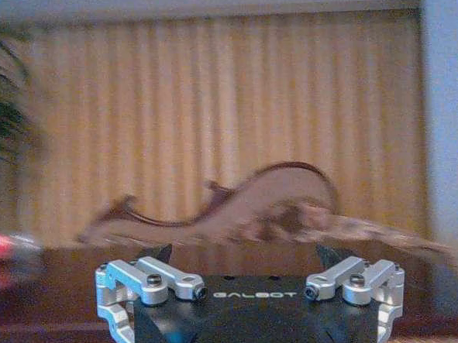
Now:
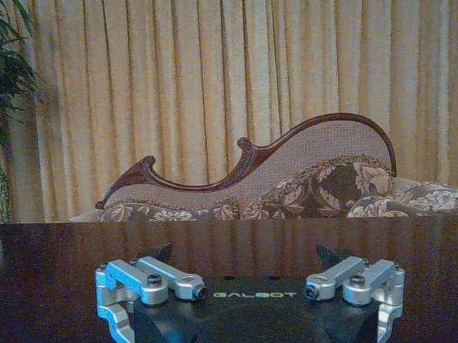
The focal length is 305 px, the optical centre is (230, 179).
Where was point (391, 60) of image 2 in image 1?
[335, 119]
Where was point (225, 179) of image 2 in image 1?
[196, 216]
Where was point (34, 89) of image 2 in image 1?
[23, 133]
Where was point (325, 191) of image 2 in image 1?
[278, 227]
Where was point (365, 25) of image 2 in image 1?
[313, 91]
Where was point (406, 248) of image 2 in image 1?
[298, 253]
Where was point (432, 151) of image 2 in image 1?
[372, 194]
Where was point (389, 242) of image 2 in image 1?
[291, 250]
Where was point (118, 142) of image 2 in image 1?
[99, 182]
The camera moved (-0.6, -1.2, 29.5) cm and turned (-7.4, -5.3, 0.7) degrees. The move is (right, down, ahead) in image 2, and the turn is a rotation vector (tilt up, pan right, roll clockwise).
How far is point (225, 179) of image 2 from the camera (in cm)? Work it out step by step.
In image 1: (196, 216)
Lens distortion: small
With the camera's turn undone = (196, 216) rotated by (7.4, 5.3, -0.7) degrees = (225, 177)
Disparity in y = 177 - 179 = -2 px, too small to triangulate
Estimated depth ≈ 174.1 cm
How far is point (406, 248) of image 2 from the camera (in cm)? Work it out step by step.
In image 1: (298, 253)
Lens distortion: small
With the camera's turn undone = (298, 253) rotated by (7.4, 5.3, -0.7) degrees = (327, 213)
Disparity in x = 327 - 406 = -79 px
Pixels from centre = 327 - 230 = 97 px
Depth = (focal length × move right - pixels from centre × move ahead) / disparity = (305 × (-0.6) - 97 × 29.5) / (-79) = (-183 - 2861.5) / (-79) = -3044.5 / (-79) = 38.5 cm
